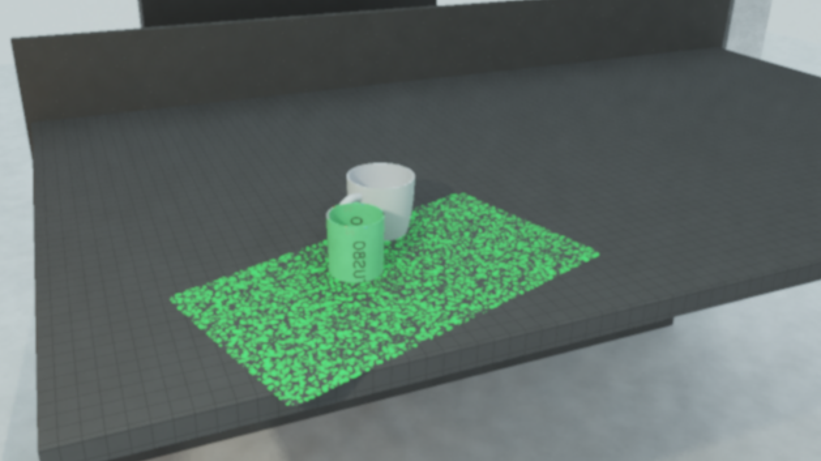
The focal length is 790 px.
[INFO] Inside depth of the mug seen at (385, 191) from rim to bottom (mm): 69 mm
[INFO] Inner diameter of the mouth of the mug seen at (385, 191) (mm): 78 mm
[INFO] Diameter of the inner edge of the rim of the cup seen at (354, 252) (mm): 60 mm
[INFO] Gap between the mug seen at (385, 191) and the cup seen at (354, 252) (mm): 11 mm
